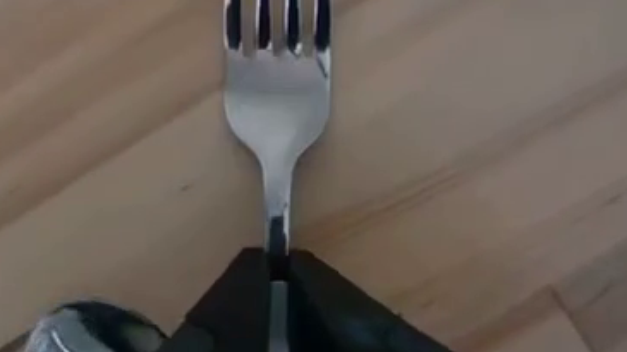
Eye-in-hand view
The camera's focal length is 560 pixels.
Q1. What depth would a depth sensor at the camera report for the fork @ x=277, y=60? Roughly is fine.
A1. About 11cm

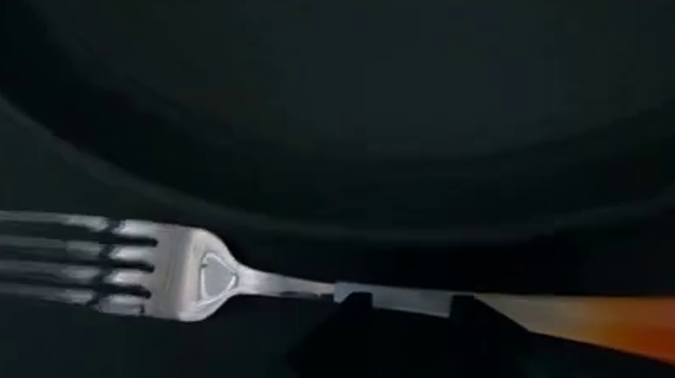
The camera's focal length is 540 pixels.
Q2. What depth would a depth sensor at the camera report for the fork @ x=401, y=296? Roughly is fine.
A2. About 11cm

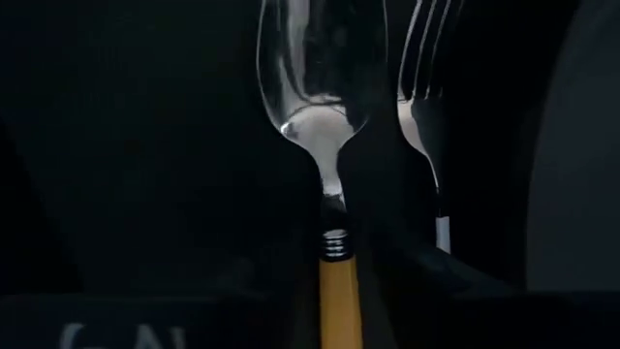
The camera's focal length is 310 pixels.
Q3. What depth would a depth sensor at the camera report for the spot at x=48, y=214? Roughly is fine.
A3. About 9cm

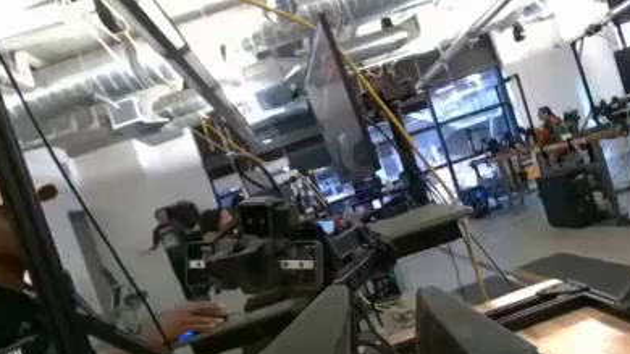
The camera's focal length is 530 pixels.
Q4. What depth would a depth sensor at the camera report for the spot at x=343, y=60? Roughly is fine.
A4. About 119cm

